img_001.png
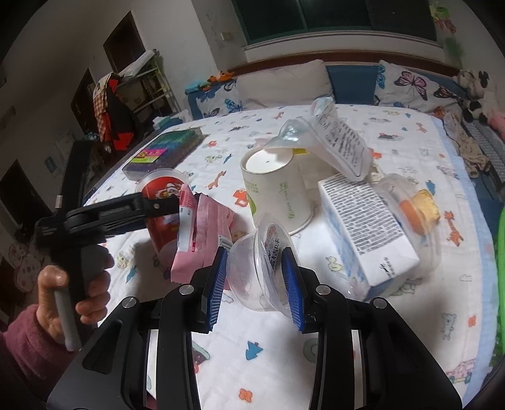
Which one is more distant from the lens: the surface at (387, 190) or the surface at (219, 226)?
surface at (219, 226)

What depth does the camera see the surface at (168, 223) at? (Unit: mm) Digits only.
197

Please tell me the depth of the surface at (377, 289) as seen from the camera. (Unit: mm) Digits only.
99

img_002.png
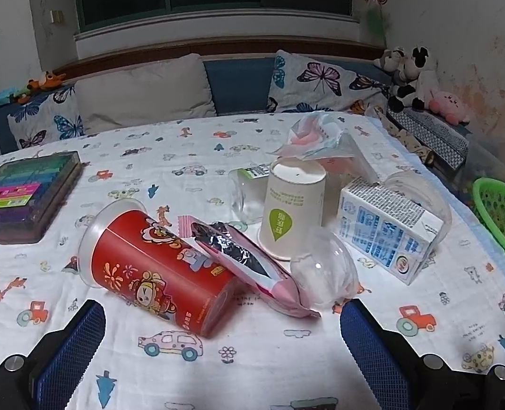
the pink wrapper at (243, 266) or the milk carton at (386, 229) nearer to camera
pink wrapper

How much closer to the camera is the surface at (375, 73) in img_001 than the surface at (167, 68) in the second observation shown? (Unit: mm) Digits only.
339

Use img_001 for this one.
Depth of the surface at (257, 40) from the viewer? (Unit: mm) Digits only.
1568

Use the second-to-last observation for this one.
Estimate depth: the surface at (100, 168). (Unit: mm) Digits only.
2420

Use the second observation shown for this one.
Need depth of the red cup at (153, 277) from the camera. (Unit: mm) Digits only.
197

